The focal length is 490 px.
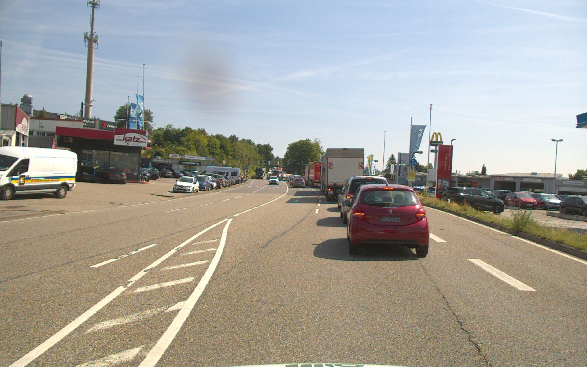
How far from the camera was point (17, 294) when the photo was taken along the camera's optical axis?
6.64m

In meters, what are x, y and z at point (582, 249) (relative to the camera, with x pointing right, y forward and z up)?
(6.32, 10.99, -1.46)

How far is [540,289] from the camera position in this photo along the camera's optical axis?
23.8 ft

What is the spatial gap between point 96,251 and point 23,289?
376 cm

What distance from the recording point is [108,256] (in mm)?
9862

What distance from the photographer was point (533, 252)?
11.3m

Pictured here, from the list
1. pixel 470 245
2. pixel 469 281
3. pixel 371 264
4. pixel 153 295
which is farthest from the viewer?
pixel 470 245

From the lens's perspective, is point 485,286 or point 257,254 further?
point 257,254

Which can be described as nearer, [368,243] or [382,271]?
[382,271]

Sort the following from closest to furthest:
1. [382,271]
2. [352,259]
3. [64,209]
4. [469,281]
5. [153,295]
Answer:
[153,295] → [469,281] → [382,271] → [352,259] → [64,209]

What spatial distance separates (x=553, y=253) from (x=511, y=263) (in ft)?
7.56

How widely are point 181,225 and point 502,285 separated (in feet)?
37.5

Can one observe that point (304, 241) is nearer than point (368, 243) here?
No

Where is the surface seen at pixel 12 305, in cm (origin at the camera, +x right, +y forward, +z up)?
(-351, 606, -146)

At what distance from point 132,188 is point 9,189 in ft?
67.5

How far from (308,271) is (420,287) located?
6.82 feet

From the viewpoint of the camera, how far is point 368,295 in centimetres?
677

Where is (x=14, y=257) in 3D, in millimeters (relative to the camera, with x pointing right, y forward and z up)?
(-5500, 9568, -1429)

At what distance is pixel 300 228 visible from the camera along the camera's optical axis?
1605 centimetres

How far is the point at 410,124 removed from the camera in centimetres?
4958

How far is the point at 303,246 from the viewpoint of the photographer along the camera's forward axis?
11.7 metres

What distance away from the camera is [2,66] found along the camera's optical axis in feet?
91.2

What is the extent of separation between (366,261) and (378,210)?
1.06 m
